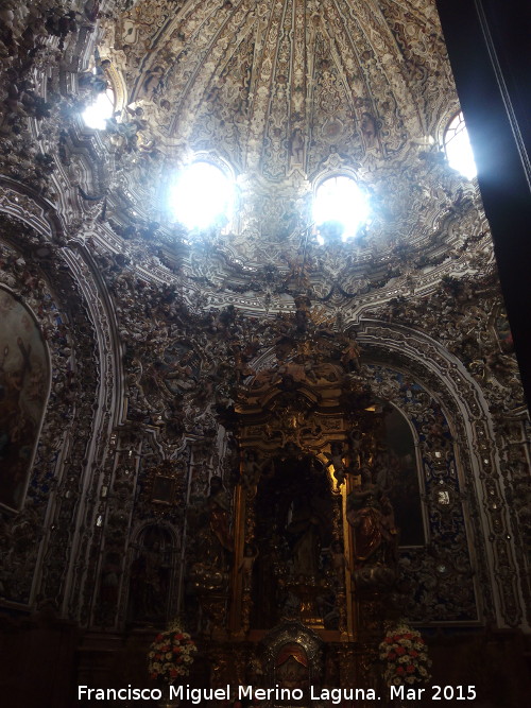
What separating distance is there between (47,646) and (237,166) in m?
12.5

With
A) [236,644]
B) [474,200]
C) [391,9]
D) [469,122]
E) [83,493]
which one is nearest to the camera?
[469,122]

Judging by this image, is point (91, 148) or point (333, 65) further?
point (333, 65)

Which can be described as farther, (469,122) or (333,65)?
(333,65)

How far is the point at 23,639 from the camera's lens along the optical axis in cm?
848

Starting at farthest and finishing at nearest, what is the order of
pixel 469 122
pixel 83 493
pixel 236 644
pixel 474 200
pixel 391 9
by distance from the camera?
1. pixel 391 9
2. pixel 474 200
3. pixel 83 493
4. pixel 236 644
5. pixel 469 122

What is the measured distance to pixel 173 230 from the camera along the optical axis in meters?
13.2

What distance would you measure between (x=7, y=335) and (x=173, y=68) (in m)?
9.16

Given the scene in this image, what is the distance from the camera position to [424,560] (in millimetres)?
10828

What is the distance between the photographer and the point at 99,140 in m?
11.8

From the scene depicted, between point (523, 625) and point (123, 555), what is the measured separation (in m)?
7.04

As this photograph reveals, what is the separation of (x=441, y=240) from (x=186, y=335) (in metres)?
6.28

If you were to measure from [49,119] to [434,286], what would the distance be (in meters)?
8.70

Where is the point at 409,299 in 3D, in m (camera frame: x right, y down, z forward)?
(3.32, -1.25, 12.87)

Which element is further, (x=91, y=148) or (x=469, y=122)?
(x=91, y=148)

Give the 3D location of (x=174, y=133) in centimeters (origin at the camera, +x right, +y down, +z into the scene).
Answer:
(-242, -588, 1484)

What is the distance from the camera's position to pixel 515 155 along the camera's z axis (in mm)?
1830

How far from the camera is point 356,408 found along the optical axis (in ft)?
30.1

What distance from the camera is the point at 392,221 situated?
14.4 meters

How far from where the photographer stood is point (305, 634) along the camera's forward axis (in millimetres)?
7512

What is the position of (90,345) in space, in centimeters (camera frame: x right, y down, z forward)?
(-354, -17, 1130)

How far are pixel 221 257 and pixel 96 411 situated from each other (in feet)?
16.5

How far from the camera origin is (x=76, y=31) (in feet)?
34.7
